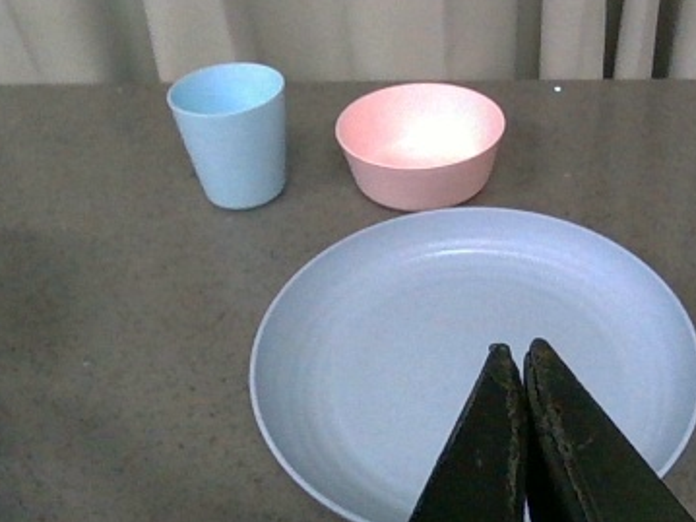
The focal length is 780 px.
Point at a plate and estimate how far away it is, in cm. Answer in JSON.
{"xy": [371, 344], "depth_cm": 42.3}
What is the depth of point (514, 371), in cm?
9.1
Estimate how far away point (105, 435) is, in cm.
38.2
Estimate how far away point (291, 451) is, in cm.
34.9
